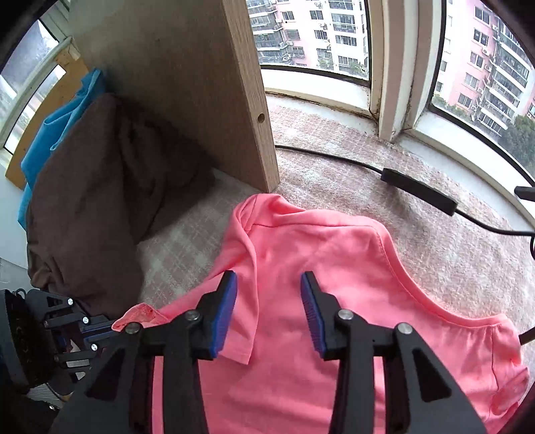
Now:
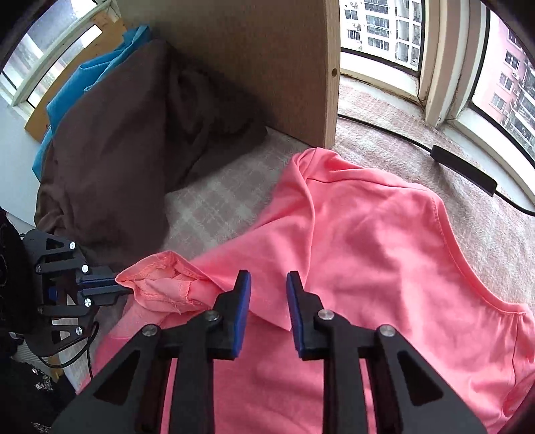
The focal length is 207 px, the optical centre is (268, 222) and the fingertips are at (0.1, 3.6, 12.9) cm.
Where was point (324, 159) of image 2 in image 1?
[267, 203]
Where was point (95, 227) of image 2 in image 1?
[82, 283]
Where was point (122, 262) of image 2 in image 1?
[112, 311]
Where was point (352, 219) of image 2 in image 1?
[293, 264]
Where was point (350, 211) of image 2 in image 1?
[291, 256]
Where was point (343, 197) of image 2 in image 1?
[285, 243]
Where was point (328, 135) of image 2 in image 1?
[269, 177]
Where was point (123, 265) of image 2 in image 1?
[114, 313]
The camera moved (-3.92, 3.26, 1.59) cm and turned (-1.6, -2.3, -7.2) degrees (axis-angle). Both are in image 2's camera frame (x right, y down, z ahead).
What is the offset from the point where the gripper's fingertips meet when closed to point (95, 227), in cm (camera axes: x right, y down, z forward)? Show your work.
In image 1: (82, 283)
Lens distortion: too large to triangulate
Depth ≈ 11.5 cm
Right of the camera ≈ -13.0 cm
Down from the camera ≈ 0.4 cm
From the fingertips = (right, down, depth) − fingertips = (-13.0, 0.4, 11.5) − (0.1, 3.6, 12.9) = (-13.1, -3.2, -1.4) cm
Between the fingers? no
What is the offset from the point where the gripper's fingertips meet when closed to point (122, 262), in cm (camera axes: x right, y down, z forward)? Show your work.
In image 1: (112, 311)
Lens distortion: too large to triangulate
Depth ≈ 13.3 cm
Right of the camera ≈ -11.6 cm
Down from the camera ≈ 3.2 cm
From the fingertips = (right, down, depth) − fingertips = (-11.6, 3.2, 13.3) − (0.1, 3.6, 12.9) = (-11.7, -0.4, 0.4) cm
Between the fingers? no
